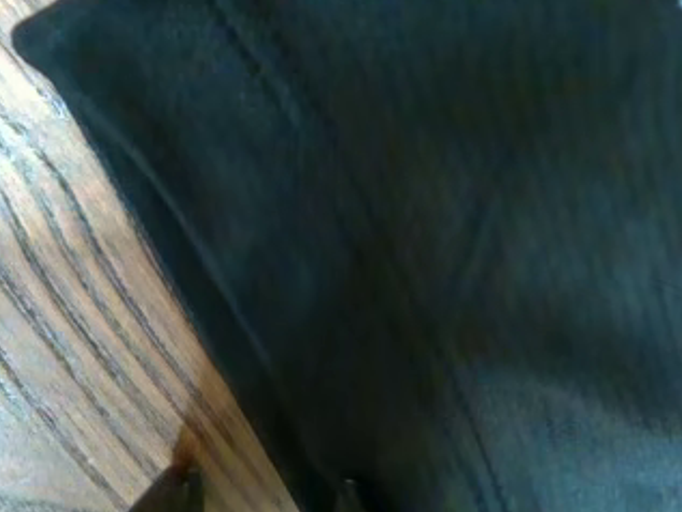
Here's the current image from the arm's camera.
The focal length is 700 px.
Is the point at [517, 54] less than 4 cm out from the lens?
no
Is the point at [394, 119] less than 15 cm out from the lens?
yes
Is the point at [659, 368] less than 5.8 cm out from the lens?
no
Is the point at [95, 205] less than 4.2 cm out from the lens?
no
Is the point at [132, 325] less than 4.3 cm out from the lens?
no
